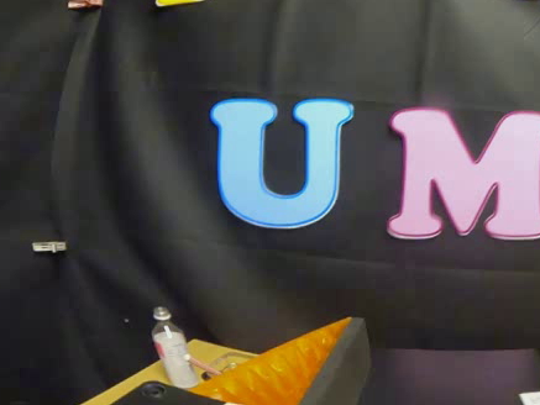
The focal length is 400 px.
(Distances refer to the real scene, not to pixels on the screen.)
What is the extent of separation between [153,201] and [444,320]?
0.71 meters

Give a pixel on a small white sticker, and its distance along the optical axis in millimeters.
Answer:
(536, 401), 301 millimeters

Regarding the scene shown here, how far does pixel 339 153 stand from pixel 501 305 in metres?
0.50

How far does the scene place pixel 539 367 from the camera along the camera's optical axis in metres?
0.37

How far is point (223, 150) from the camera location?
2.939 ft

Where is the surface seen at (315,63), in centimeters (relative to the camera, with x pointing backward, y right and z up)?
(-83.2, 8.2, 33.9)

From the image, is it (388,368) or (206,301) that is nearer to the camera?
(388,368)

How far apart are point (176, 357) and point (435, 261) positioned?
553mm

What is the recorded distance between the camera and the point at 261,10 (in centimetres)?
87.1

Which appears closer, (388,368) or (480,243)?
(388,368)

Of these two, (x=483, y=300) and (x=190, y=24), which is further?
(x=190, y=24)

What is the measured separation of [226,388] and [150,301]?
0.95 meters

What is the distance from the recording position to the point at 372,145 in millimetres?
798

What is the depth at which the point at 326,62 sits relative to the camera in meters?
0.82

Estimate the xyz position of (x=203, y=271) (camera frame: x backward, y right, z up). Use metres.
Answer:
(-0.920, -0.165, -0.175)

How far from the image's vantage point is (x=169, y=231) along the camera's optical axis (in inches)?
37.01

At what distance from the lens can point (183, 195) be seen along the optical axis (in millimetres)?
927

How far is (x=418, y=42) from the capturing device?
2.500 ft
